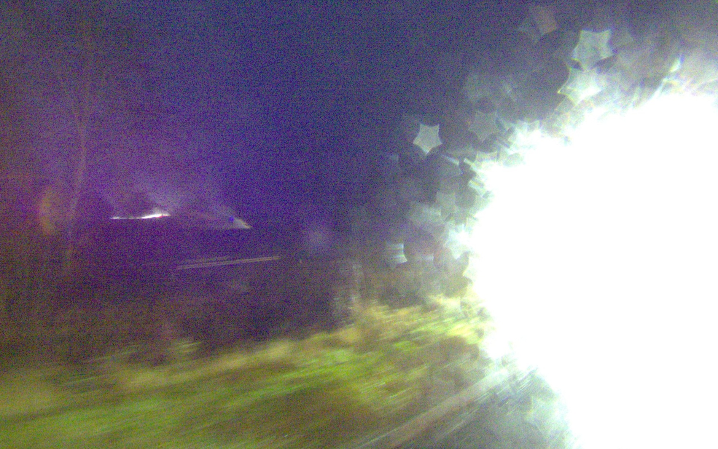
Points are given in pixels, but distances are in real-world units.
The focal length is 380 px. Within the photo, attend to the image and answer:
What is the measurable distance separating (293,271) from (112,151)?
51.8 feet

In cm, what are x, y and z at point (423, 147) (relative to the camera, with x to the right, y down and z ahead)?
(41, -47, 240)

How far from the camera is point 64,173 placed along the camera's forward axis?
22.9 metres

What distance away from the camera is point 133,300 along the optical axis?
72.3 ft

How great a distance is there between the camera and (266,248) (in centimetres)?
6098

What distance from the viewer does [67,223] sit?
19.5 meters

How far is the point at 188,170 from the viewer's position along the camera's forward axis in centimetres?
2468

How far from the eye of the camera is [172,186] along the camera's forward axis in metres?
23.3

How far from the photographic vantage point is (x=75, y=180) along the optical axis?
19851 mm

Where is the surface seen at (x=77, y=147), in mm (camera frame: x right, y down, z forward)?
(-16628, -4387, 21949)

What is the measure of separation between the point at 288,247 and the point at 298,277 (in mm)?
33728

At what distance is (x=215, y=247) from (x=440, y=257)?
49.4 metres

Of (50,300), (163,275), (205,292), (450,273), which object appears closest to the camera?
(450,273)

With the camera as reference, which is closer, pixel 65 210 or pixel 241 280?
pixel 65 210

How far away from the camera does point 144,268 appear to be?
1440 inches

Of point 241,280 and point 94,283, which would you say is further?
point 241,280

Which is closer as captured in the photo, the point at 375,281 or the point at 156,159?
the point at 375,281

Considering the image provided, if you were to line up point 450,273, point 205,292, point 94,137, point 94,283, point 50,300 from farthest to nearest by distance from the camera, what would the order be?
point 205,292 → point 94,137 → point 94,283 → point 50,300 → point 450,273

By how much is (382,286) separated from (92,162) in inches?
678

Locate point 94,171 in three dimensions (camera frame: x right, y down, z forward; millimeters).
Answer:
(-15818, -3007, 22275)

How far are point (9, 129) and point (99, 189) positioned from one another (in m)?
11.8

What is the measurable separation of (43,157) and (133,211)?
976 cm

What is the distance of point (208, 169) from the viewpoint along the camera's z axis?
24.0 metres
